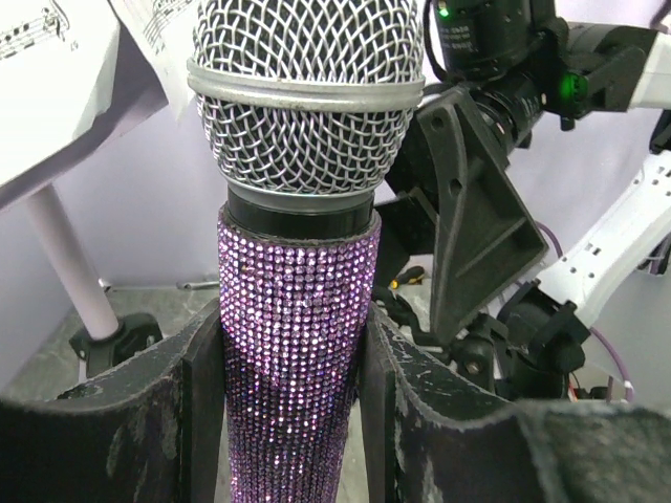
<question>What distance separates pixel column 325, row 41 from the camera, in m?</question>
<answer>Roughly 0.079m.</answer>
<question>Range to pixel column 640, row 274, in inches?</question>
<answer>Roughly 30.1in.</answer>
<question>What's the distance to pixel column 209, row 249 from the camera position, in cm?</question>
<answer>Roughly 84.7cm.</answer>
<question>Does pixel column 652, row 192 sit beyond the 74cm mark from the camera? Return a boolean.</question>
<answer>False</answer>
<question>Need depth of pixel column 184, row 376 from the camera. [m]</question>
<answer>Roughly 0.082m.</answer>
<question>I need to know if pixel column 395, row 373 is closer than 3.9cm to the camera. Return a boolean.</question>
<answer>False</answer>
